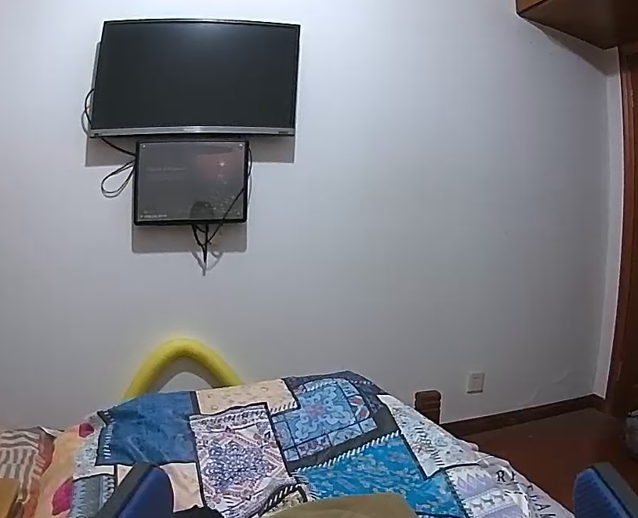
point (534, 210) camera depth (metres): 2.09
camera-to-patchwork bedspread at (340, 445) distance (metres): 0.87
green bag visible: false
